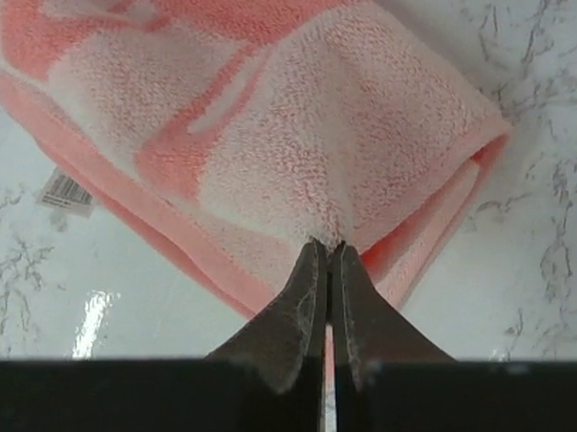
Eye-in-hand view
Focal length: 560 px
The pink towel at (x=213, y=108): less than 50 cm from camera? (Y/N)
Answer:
Y
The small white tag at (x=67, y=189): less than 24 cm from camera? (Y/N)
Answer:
N
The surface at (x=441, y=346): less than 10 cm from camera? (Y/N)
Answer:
N
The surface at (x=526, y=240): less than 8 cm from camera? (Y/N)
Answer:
N
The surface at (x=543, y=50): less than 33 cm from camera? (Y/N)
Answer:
Y
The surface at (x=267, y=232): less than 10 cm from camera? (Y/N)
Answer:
N
